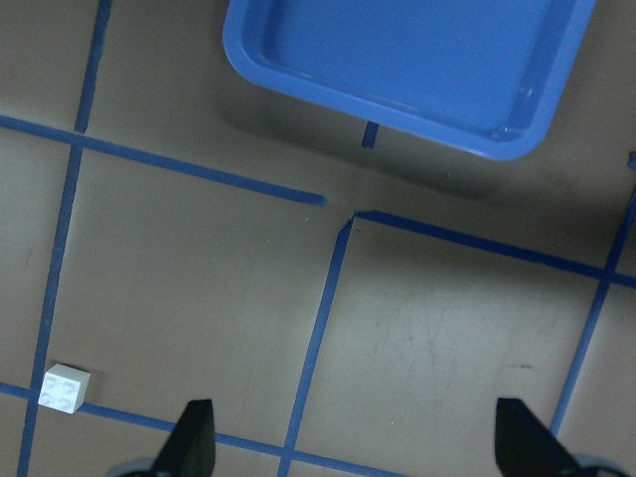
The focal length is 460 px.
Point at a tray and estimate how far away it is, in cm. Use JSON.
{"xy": [467, 75], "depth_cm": 38.7}
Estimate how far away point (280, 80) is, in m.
0.355
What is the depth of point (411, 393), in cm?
42.8
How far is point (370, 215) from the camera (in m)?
0.403
